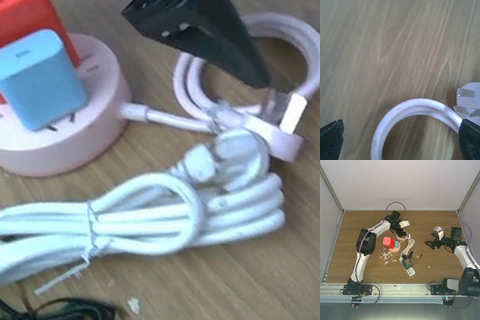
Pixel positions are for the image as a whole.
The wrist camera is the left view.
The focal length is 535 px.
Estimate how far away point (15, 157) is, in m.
0.317
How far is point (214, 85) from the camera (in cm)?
36.0
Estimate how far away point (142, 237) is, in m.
0.268
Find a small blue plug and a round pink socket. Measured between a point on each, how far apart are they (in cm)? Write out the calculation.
Small blue plug: pixel (40, 85), depth ≈ 29.6 cm
Round pink socket: pixel (75, 143), depth ≈ 31.7 cm
Offset across the image ≈ 3.5 cm
Depth offset = 31.7 - 29.6 = 2.1 cm
Total distance = √(offset across the image² + depth offset²) = √(3.5² + 2.1²) = 4.1 cm
